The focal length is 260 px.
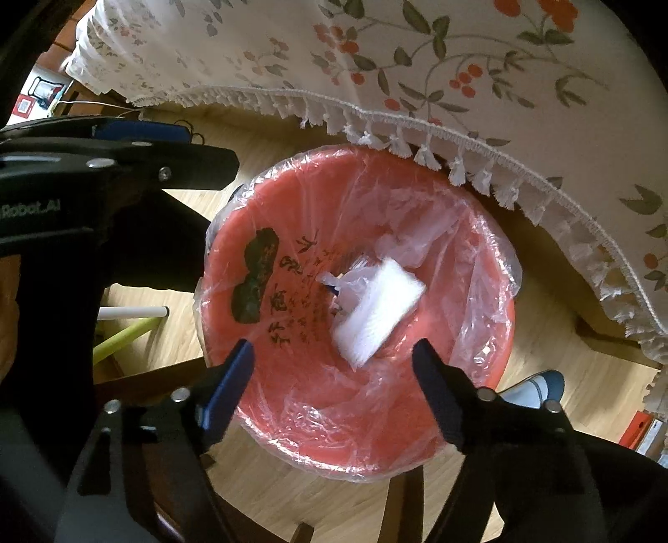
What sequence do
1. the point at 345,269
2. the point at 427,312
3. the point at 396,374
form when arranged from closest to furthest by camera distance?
the point at 396,374, the point at 427,312, the point at 345,269

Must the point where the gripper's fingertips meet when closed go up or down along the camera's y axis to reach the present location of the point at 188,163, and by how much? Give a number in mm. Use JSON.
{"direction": "up", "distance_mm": 77}

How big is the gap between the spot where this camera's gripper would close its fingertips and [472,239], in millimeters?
144

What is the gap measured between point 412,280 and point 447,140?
0.835 feet

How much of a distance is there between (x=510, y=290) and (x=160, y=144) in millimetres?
222

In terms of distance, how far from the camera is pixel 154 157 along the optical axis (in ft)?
0.198

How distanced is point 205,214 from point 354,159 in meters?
0.533

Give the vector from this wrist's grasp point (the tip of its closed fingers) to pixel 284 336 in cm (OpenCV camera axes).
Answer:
(-6.7, 4.8, 23.4)

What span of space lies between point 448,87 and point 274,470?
2.490 ft

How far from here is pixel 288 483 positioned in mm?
504

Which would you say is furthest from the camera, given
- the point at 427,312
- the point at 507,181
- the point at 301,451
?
the point at 427,312

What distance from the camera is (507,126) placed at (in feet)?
0.298

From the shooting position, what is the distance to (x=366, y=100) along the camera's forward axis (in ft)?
0.446

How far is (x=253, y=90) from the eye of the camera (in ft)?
0.640

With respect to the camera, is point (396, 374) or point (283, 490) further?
point (283, 490)

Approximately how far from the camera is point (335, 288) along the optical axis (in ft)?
1.434

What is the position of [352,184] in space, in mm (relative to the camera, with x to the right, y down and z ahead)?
(22, -92, 244)

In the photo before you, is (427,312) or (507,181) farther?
(427,312)

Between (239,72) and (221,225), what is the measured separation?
0.516 ft

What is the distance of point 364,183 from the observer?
23.7cm

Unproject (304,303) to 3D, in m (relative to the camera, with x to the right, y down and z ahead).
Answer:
(-0.043, 0.043, 0.426)

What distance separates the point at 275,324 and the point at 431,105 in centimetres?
30.9

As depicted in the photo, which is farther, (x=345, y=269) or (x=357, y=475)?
(x=345, y=269)

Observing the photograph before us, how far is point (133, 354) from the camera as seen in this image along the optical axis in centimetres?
69.8

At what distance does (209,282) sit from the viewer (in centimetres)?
24.7

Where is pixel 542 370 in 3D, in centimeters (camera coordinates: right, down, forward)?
(43.9, 19.2, 36.9)

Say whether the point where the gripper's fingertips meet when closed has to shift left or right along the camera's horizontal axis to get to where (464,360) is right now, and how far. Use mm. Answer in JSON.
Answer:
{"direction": "right", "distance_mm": 109}
